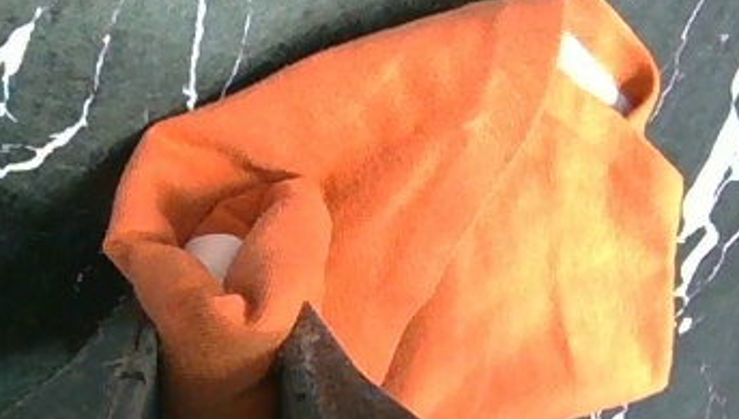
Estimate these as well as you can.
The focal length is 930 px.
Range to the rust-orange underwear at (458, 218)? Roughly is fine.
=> 159mm.
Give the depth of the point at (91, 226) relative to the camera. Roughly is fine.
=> 142mm.
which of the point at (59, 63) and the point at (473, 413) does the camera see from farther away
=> The point at (473, 413).
